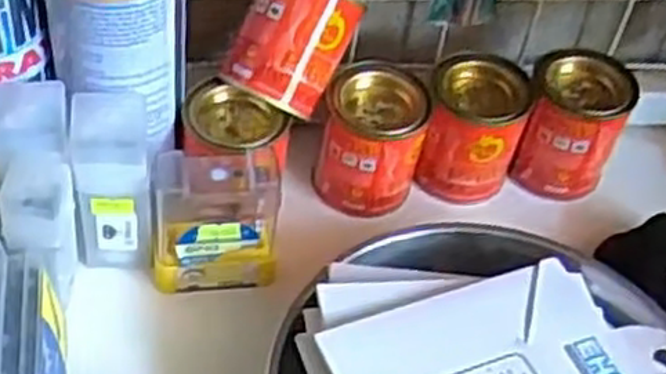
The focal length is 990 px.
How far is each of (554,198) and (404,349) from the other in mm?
189

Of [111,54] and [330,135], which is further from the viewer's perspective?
[330,135]

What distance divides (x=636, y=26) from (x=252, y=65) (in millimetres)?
257

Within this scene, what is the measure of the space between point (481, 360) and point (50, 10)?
0.249m

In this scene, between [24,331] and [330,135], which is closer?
[24,331]

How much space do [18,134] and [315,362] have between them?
172 mm

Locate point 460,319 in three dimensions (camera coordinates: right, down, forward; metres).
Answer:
(0.056, 0.059, 0.447)

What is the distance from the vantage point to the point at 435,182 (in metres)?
0.569

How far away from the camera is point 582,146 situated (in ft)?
1.808

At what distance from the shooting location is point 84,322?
0.482 meters

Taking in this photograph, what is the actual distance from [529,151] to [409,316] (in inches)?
6.52

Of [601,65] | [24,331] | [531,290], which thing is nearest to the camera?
[24,331]

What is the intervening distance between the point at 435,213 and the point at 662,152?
0.154 m

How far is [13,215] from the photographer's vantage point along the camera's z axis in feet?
1.408

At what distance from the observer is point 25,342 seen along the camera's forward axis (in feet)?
1.376

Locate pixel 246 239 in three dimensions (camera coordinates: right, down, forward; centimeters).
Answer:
(-4.3, 2.6, 49.3)

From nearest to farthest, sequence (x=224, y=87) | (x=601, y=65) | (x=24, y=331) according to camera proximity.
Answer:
(x=24, y=331), (x=224, y=87), (x=601, y=65)

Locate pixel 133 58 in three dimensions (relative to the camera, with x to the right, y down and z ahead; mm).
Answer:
(-94, -61, 458)

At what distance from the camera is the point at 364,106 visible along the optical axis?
0.537 meters

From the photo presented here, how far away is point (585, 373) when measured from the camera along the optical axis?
438 millimetres

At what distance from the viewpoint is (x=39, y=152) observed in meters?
0.449

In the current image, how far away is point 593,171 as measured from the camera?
1.873 feet

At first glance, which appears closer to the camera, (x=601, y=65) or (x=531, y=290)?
(x=531, y=290)
